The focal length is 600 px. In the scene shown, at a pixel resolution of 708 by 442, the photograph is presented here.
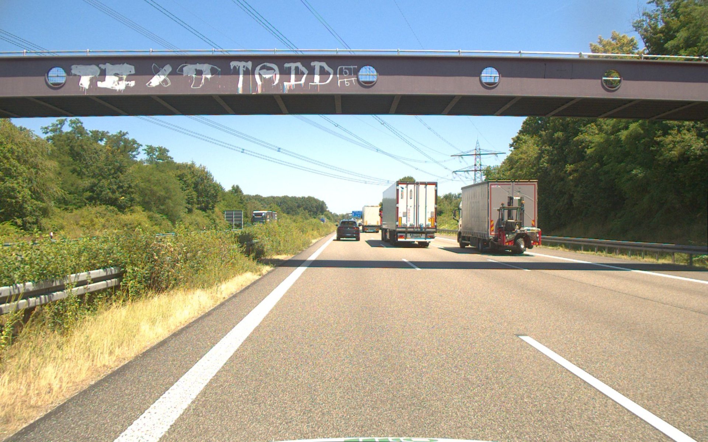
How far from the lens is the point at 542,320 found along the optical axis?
9.60 metres

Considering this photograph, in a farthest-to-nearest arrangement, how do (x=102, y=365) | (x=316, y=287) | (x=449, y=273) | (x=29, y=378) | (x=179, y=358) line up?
(x=449, y=273) > (x=316, y=287) > (x=179, y=358) > (x=102, y=365) > (x=29, y=378)

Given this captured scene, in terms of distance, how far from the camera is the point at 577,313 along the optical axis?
10.5 metres

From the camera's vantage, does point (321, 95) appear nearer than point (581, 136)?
Yes

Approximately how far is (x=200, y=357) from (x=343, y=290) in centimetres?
706

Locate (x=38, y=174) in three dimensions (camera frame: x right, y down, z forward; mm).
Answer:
(-31006, -4002, 57411)

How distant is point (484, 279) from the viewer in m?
17.0

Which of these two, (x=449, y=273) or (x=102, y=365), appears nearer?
(x=102, y=365)

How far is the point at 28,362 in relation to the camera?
583cm

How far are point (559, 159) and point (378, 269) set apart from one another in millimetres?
35351

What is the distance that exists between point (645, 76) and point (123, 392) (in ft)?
63.0

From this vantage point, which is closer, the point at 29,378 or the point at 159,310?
the point at 29,378

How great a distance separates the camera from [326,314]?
993 cm

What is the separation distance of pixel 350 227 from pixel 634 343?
135ft

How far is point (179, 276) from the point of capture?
41.1ft

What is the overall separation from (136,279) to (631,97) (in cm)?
1648

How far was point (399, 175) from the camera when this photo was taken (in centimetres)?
3639

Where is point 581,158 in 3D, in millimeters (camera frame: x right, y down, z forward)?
(17623, -4450, 47326)

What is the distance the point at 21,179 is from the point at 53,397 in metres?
56.2

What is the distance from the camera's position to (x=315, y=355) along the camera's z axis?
6.98 meters

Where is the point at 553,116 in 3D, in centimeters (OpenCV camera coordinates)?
(747, -370, 2295)

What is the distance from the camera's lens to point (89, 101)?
20.0m

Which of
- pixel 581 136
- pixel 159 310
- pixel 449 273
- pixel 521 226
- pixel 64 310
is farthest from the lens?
pixel 581 136
